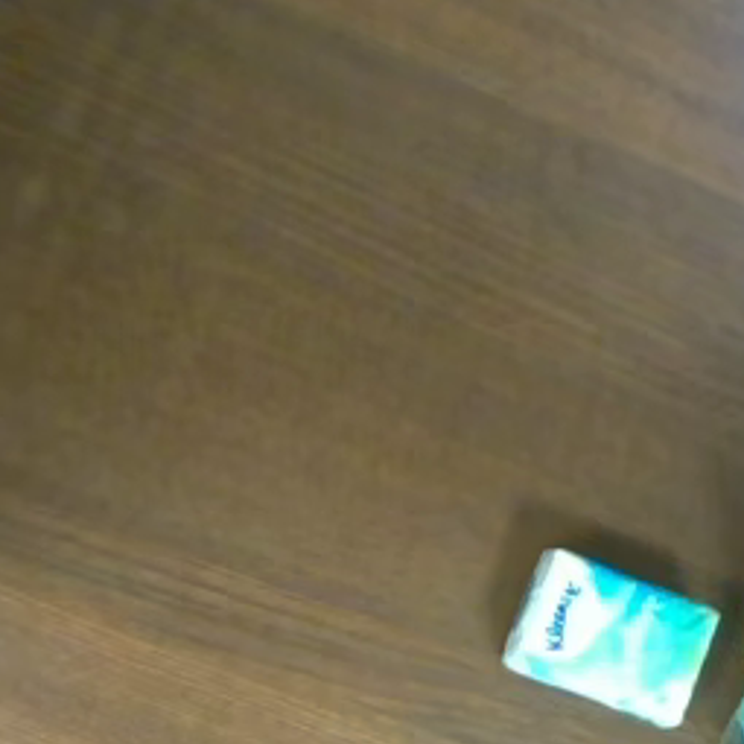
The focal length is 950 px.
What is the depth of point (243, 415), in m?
0.402
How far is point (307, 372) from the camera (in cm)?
40.9
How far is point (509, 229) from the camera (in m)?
0.430
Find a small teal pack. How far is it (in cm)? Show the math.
Pixel: (611, 637)
Endpoints: (527, 606), (698, 673)
Apparent size = sqrt((698 - 527)**2 + (673 - 606)**2) = 184 px
Physical size ~ 7.4 cm
Distance from the camera = focal length * physical size / apparent size = 950 * 7.4 / 184 = 38.2 cm
